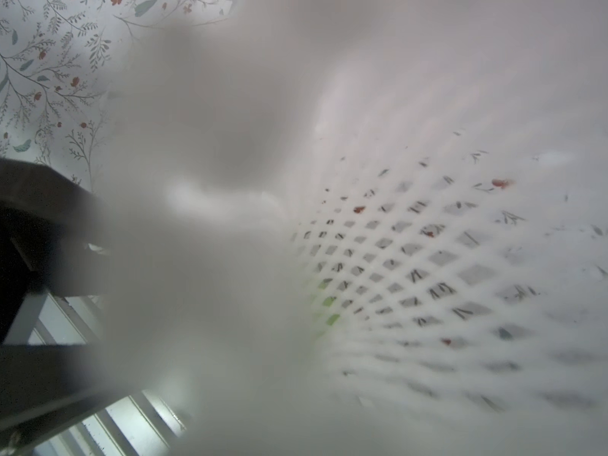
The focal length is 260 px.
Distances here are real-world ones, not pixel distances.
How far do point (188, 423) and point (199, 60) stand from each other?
29.0 centimetres

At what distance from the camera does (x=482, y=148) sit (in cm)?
17.3

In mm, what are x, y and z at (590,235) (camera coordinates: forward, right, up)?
(152, 165, -4)

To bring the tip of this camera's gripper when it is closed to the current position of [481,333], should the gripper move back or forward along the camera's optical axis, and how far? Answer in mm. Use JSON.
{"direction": "forward", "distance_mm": 59}

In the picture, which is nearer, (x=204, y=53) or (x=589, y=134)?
(x=589, y=134)

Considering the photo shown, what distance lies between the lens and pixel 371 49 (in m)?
0.20

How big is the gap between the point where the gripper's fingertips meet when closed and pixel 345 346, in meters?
0.09

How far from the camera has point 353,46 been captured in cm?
20.7

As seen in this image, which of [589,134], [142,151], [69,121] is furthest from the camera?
[69,121]

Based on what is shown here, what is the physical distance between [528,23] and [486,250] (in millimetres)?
154

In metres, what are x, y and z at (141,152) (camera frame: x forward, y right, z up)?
(0.237, -0.156, 0.068)

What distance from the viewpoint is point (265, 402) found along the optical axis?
17.2 centimetres

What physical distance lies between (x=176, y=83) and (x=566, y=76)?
12.13 inches

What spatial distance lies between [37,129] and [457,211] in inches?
16.93

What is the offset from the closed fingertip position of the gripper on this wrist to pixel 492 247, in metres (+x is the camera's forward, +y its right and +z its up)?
(0.065, 0.119, 0.038)

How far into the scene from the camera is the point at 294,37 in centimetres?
22.2

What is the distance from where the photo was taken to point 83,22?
29.5cm

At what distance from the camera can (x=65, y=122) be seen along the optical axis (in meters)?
0.27

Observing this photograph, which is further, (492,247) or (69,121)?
(69,121)

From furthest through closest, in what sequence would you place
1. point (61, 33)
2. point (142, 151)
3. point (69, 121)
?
point (61, 33) > point (69, 121) > point (142, 151)

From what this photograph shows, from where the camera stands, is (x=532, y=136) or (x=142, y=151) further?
(x=142, y=151)

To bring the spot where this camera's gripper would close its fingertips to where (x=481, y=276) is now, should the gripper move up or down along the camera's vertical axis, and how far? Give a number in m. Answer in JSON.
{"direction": "up", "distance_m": 0.021}

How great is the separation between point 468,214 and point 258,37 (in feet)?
0.73

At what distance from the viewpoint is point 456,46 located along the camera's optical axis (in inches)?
7.43

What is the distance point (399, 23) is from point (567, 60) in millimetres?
113

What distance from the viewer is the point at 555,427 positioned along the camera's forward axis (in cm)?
14.1

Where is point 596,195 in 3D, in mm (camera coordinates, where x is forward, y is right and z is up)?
(155, 171, 18)
